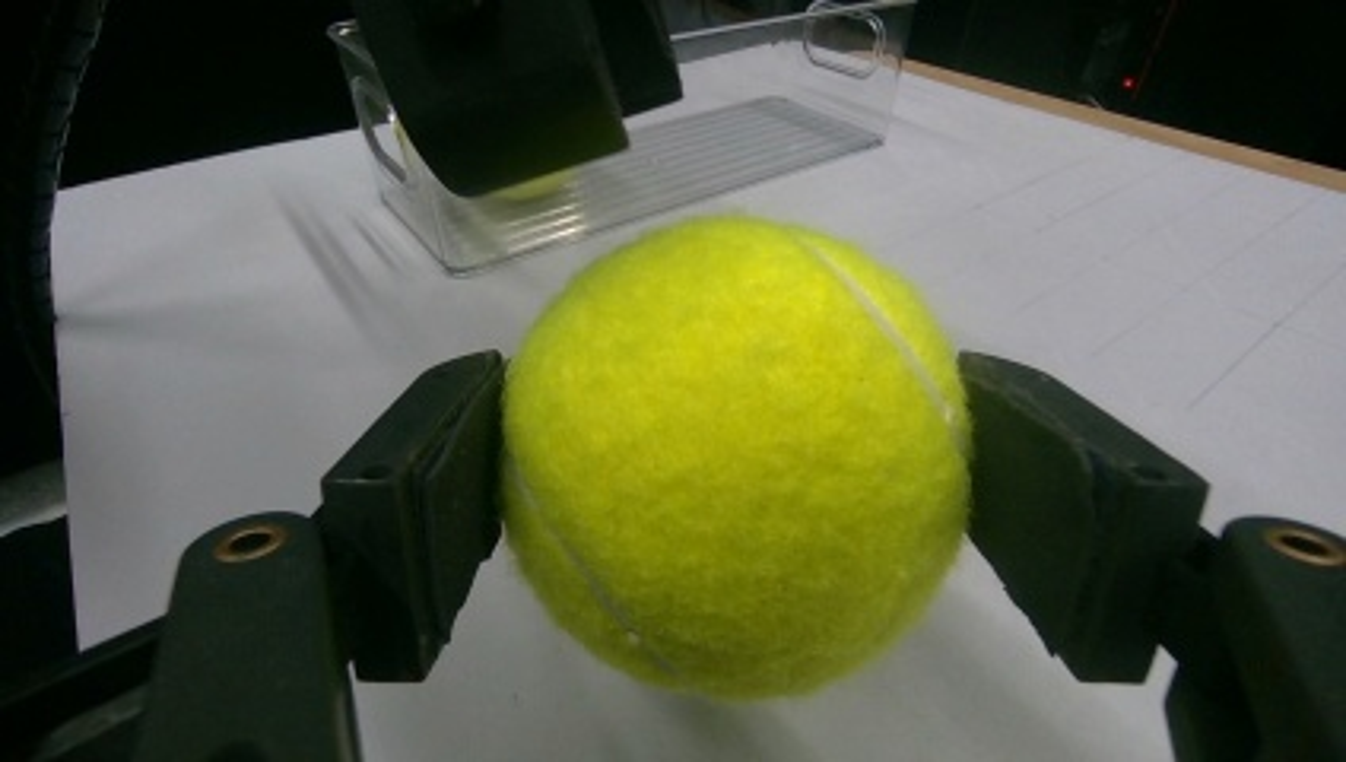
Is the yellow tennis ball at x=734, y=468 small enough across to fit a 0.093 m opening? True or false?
True

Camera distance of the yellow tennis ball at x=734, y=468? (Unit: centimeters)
Looks like 6.0 cm.

